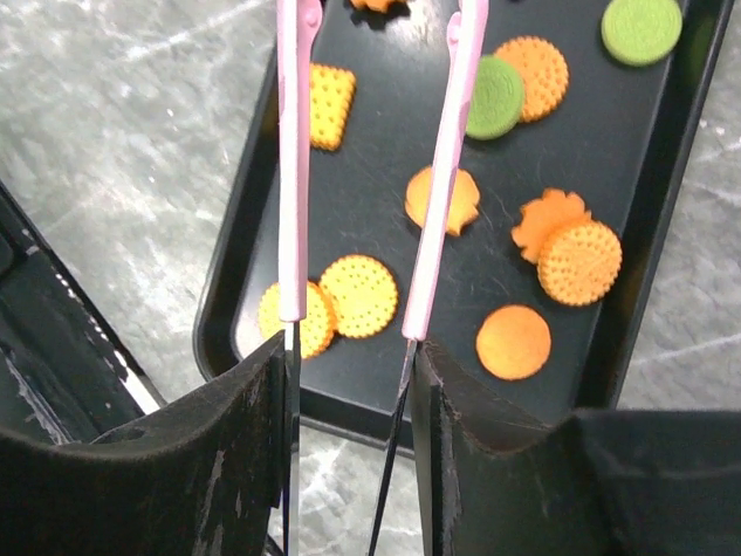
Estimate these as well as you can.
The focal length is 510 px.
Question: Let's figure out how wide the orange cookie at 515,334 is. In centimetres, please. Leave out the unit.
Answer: 4.2

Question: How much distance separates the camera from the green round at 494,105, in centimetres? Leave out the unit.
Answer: 28.8

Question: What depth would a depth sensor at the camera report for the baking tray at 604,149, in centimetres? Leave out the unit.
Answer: 30.1

